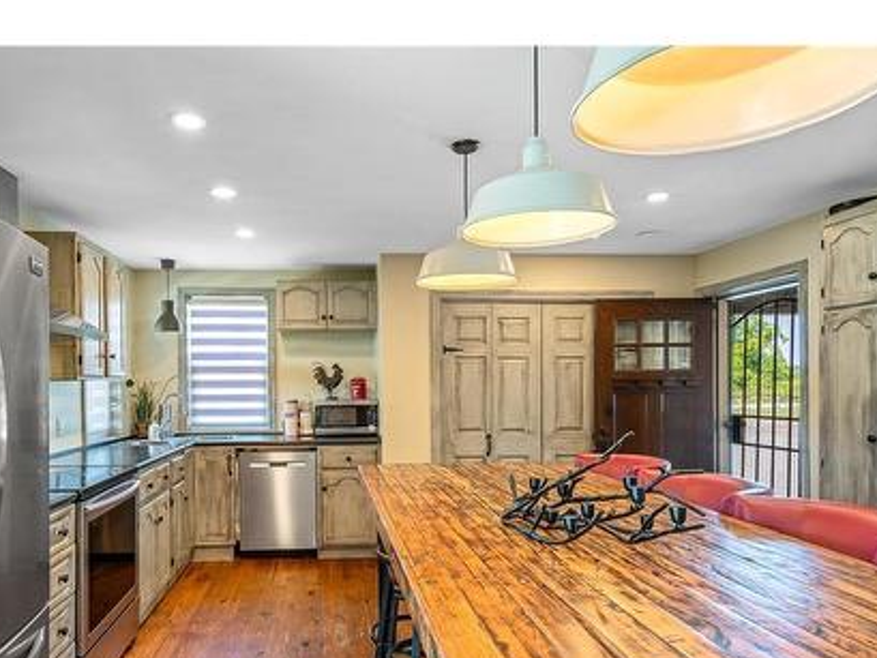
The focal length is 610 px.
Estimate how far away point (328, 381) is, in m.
5.137
